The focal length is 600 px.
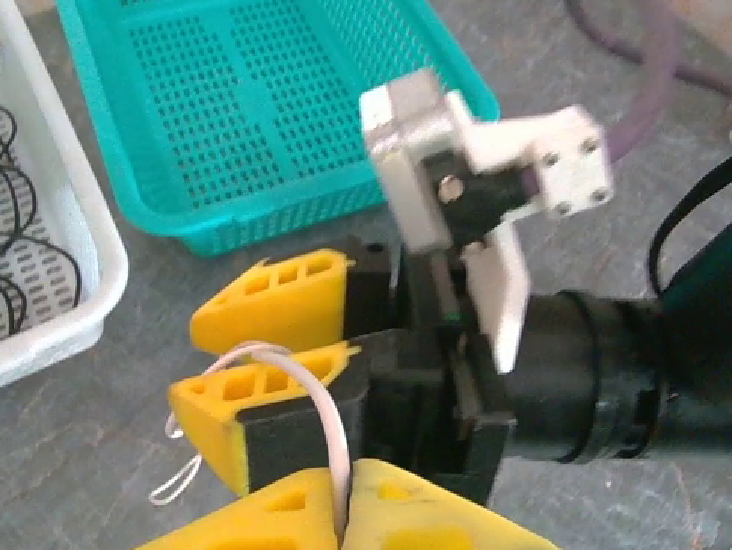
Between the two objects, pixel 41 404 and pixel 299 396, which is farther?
pixel 41 404

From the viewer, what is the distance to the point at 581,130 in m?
0.137

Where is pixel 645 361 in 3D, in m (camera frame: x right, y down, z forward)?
(0.088, 0.027, 0.189)

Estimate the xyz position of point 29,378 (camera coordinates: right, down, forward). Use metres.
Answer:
(-0.230, 0.071, 0.396)

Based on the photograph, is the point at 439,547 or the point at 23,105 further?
the point at 23,105

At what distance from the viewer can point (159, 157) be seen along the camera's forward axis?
0.482 meters

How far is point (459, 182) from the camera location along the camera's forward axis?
0.145 metres

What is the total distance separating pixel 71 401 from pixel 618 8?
2.165ft

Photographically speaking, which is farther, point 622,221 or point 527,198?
point 622,221

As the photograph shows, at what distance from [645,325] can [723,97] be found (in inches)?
20.79

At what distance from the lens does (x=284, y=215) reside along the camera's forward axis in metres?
0.420

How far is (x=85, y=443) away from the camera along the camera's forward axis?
0.380 meters

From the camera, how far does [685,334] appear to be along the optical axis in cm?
17.1

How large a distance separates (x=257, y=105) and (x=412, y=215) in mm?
414

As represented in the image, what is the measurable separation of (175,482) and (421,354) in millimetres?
273

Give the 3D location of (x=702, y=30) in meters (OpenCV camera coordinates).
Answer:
(0.395, -0.287, 0.706)

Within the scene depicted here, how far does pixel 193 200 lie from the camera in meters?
0.472

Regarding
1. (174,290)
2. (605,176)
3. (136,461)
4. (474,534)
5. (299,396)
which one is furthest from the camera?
(174,290)

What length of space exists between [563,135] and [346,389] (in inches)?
3.28

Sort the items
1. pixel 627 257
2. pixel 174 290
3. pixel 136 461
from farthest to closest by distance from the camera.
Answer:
pixel 627 257 → pixel 174 290 → pixel 136 461

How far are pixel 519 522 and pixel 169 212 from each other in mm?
330

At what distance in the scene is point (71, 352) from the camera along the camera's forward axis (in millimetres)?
387

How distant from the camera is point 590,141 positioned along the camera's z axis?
0.137m
